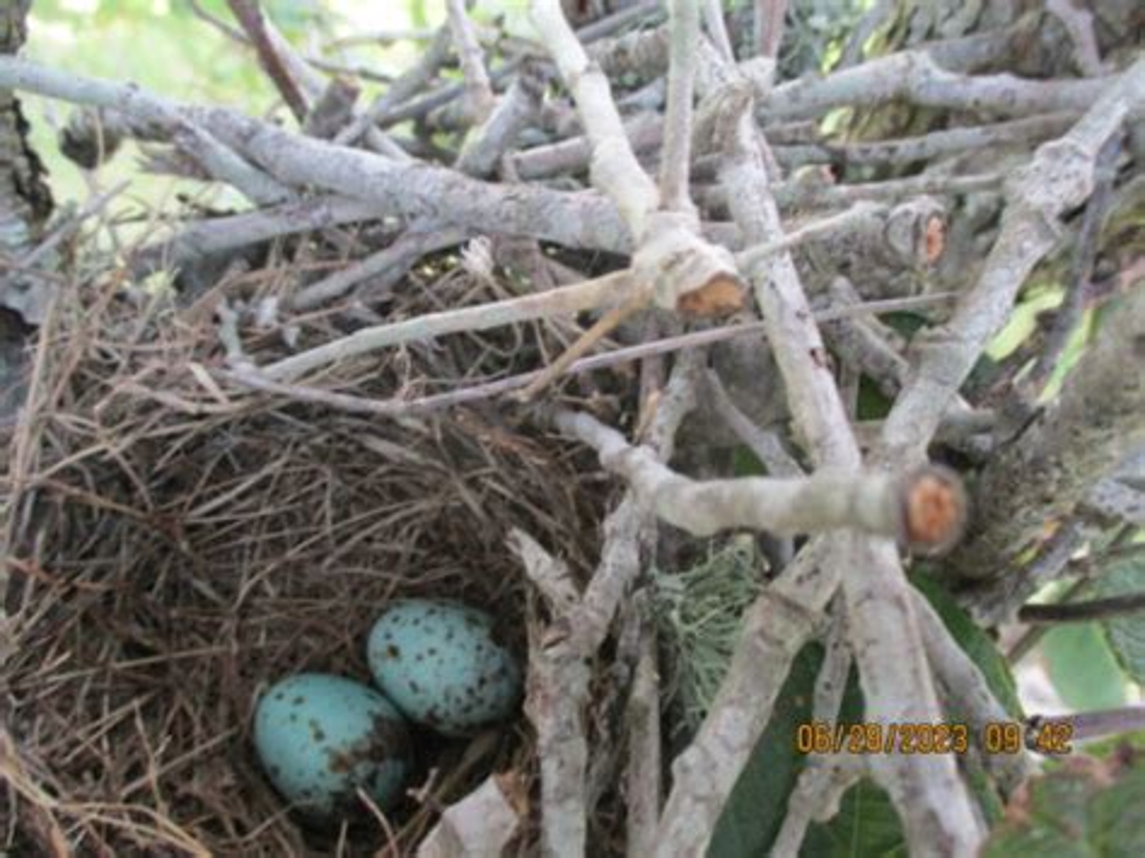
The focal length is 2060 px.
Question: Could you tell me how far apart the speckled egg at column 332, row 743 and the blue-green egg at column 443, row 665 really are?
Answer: About 1.8 cm.

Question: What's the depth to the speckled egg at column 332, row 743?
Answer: About 27.2 cm.

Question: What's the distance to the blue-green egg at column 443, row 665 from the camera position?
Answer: About 27.2 cm.

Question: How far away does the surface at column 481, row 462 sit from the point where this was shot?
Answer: About 27.0 cm.

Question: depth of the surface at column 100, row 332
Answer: About 26.6 cm.

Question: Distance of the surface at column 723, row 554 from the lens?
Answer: About 24.0 cm.

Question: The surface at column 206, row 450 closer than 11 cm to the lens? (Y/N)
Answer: N.

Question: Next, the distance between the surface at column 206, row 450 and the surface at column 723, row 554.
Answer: About 7.6 cm.

